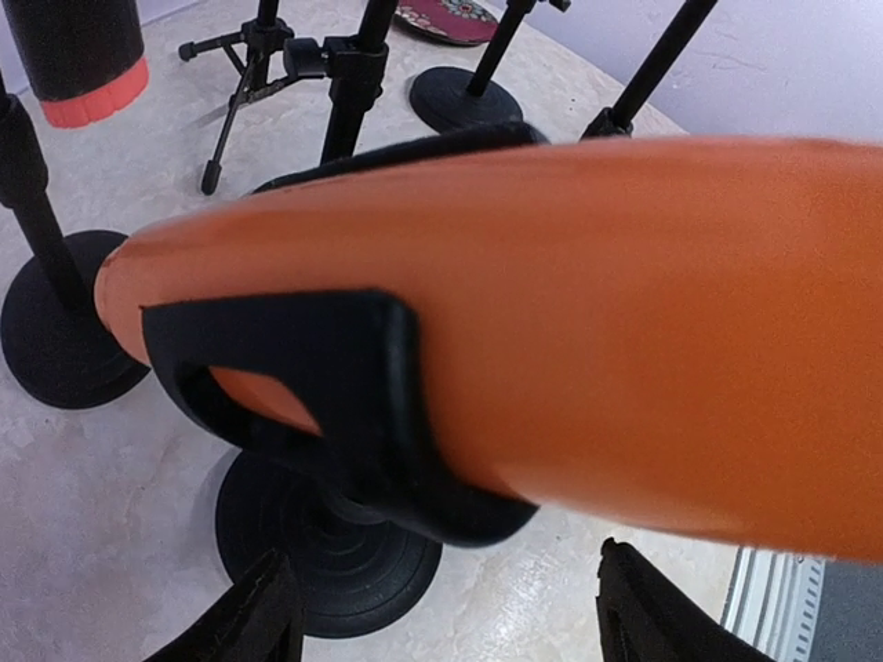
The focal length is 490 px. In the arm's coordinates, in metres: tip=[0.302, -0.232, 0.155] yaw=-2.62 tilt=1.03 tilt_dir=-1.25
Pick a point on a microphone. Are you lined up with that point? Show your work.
Microphone: pixel (80, 48)
Going straight down, the gripper lands at: (356, 584)
Gap right in the picture ≈ -0.103 m
Gap up in the picture ≈ 0.092 m
Picture right, in the arm's axes = (cos(yaw), sin(yaw)) = (cos(-2.62), sin(-2.62)) = (-0.867, -0.498)
Picture up, in the arm's axes = (-sin(yaw), cos(yaw)) = (0.498, -0.867)
Move = gap right × picture right + gap up × picture up = -0.103 × (-0.867, -0.498) + 0.092 × (0.498, -0.867) = (0.135, -0.028) m
Target = tip + move = (0.302, -0.232) + (0.135, -0.028) = (0.437, -0.260) m
Length of the move = √(0.135² + (-0.028)²) = 0.138 m
Lined up (within 0.02 m)? 0.138 ≥ 0.02, so no
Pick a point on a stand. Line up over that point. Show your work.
Stand: pixel (65, 359)
Going straight down, the gripper lands at: (356, 584)
Gap right in the picture ≈ -0.165 m
Gap up in the picture ≈ 0.089 m
Picture right, in the arm's axes = (cos(yaw), sin(yaw)) = (cos(-2.62), sin(-2.62)) = (-0.867, -0.498)
Picture up, in the arm's axes = (-sin(yaw), cos(yaw)) = (0.498, -0.867)
Move = gap right × picture right + gap up × picture up = -0.165 × (-0.867, -0.498) + 0.089 × (0.498, -0.867) = (0.187, 0.005) m
Target = tip + move = (0.302, -0.232) + (0.187, 0.005) = (0.489, -0.227) m
Length of the move = √(0.187² + 0.005²) = 0.187 m
Already lined up (within 0.02 m)? 0.187 ≥ 0.02, so no
